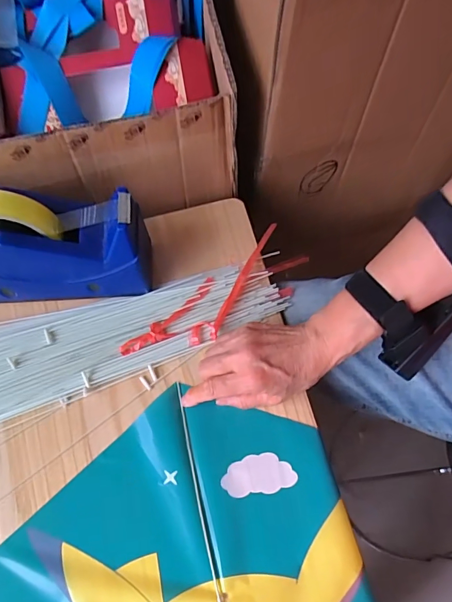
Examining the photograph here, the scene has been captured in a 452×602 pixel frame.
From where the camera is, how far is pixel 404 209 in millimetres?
671

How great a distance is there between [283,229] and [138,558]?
50.0 cm

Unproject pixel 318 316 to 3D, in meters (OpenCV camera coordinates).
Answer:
(0.084, 0.023, 0.393)

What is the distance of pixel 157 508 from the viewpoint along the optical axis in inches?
13.79

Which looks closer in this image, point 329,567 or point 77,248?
point 329,567

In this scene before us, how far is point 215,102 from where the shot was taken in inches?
17.34

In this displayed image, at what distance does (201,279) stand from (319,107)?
21.2 centimetres

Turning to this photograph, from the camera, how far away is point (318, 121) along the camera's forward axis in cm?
50.8

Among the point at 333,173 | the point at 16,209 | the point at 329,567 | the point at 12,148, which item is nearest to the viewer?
the point at 329,567

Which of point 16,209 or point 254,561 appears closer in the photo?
point 254,561

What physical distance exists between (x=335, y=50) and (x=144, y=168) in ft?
0.668

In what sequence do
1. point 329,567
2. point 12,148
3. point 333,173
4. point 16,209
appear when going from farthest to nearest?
point 333,173 > point 12,148 > point 16,209 > point 329,567

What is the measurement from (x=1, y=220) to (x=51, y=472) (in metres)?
0.233

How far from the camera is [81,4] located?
492 millimetres

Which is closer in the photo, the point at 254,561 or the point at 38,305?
the point at 254,561

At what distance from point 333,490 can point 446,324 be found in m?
0.178

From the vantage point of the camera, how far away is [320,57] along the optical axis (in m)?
0.445

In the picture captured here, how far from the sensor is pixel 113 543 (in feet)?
1.097

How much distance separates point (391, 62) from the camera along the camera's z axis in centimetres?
47.7

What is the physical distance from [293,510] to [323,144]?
16.20 inches

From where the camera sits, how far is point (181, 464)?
0.368 m

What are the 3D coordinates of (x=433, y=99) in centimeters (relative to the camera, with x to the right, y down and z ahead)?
(22.0, -20.0, 52.5)

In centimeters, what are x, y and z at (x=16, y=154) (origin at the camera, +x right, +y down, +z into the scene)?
(-20.2, -12.8, 42.5)
